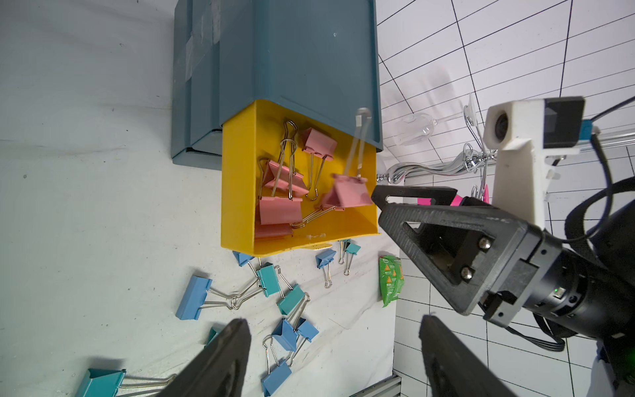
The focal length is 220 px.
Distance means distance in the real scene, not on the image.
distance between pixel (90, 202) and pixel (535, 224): 40 cm.
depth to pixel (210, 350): 7 cm.
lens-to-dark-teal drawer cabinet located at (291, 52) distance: 19 cm.
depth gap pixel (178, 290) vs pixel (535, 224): 18 cm.
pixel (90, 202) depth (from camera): 24 cm.
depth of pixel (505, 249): 13 cm.
